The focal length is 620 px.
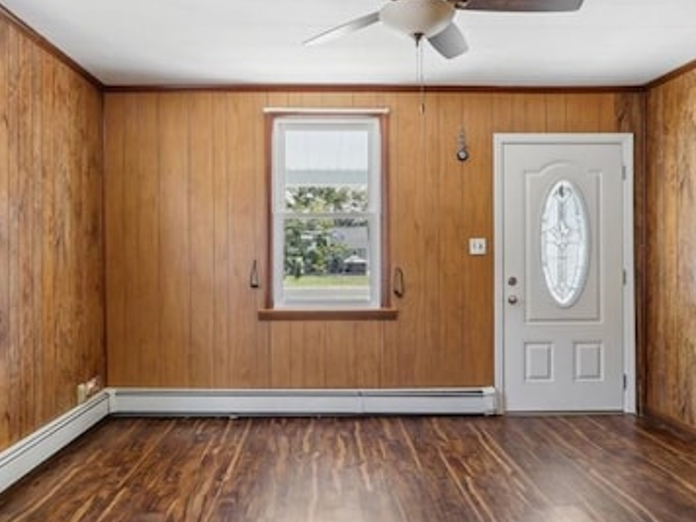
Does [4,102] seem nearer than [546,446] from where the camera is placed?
Yes

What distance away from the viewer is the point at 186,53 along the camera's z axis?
391 centimetres

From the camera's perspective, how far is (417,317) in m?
4.79

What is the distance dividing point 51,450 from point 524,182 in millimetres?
3771

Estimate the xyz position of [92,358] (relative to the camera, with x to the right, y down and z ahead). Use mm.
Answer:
(-1863, 711, 4504)

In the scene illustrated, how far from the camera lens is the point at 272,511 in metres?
2.97

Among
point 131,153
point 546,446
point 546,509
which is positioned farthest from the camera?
point 131,153

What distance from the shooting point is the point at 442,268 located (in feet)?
15.8

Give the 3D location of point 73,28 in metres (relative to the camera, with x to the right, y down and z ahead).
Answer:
(-1.56, -1.32, 3.47)

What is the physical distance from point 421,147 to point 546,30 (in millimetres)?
1460

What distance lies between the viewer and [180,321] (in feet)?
15.6

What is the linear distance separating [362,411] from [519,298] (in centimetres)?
148

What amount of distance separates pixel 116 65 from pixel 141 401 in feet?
8.08

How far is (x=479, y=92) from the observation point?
4779mm

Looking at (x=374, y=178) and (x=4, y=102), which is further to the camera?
(x=374, y=178)

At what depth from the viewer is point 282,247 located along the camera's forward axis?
480 centimetres

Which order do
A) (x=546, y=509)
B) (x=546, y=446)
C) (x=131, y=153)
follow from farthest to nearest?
(x=131, y=153), (x=546, y=446), (x=546, y=509)

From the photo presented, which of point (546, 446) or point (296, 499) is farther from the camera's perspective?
point (546, 446)

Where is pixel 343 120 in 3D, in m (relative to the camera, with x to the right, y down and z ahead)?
(-0.04, -1.09, 4.78)

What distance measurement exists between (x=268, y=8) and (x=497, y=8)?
1.20m

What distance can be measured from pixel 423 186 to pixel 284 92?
4.21 feet

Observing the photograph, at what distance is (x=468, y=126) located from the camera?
4.80 m

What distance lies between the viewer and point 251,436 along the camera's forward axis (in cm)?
419
